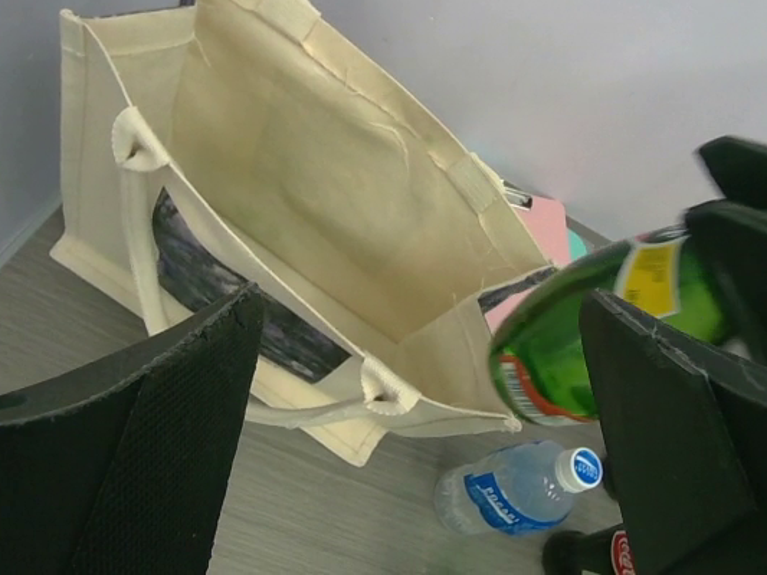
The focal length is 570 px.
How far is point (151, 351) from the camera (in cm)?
9.9
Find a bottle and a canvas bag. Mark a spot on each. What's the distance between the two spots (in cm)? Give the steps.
Bottle: at (520, 489), depth: about 45.3 cm
Canvas bag: at (239, 147), depth: about 53.6 cm
Gap in the image plane: about 38.6 cm
Depth gap = 53.6 - 45.3 = 8.3 cm
Distance = sqrt(gap in the image plane^2 + depth gap^2) = sqrt(38.6^2 + 8.3^2) = 39.5 cm
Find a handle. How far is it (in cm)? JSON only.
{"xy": [140, 151], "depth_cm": 31.0}
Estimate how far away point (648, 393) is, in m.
0.106
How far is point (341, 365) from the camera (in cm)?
42.5
